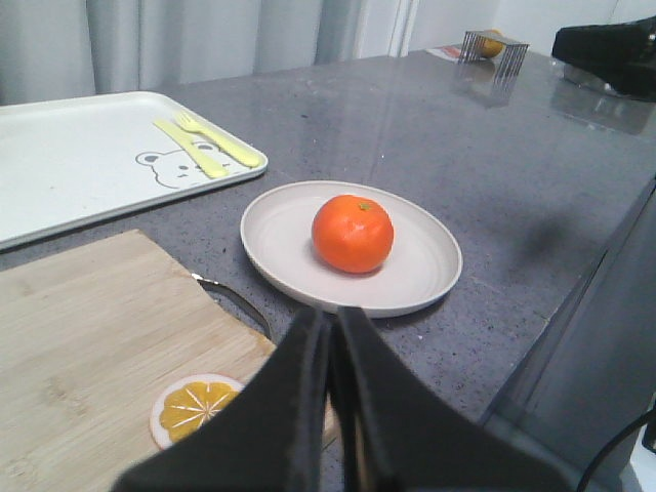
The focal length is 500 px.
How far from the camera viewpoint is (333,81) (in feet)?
3.172

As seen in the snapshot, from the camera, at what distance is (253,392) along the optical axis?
0.264ft

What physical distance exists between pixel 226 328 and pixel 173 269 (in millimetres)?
76

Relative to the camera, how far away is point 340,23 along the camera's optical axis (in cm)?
107.8

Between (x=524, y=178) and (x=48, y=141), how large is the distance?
598 mm

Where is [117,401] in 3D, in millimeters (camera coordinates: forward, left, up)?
(287, 120, -101)

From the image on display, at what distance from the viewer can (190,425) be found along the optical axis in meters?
0.274

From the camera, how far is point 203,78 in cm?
87.9

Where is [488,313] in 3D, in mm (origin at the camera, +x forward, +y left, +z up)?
(430, -136, -77)

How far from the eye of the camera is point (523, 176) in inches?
27.59

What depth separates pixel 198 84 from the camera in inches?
32.48

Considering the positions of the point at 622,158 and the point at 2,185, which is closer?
the point at 2,185

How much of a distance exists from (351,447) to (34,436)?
242 mm

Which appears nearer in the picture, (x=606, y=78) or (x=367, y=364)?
(x=367, y=364)

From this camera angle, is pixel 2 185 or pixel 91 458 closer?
pixel 91 458

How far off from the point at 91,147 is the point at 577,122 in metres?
0.863

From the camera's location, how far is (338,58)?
1.116 meters

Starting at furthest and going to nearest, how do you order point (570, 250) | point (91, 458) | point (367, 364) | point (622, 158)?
point (622, 158), point (570, 250), point (91, 458), point (367, 364)

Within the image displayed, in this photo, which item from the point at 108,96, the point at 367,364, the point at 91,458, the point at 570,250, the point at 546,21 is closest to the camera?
the point at 367,364

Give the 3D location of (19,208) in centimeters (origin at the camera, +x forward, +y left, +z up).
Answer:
(44.7, 27.3, 1.3)

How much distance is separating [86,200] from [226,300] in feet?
0.624

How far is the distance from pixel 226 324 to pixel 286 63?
2.536 feet

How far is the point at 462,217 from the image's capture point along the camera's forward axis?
1.871 feet
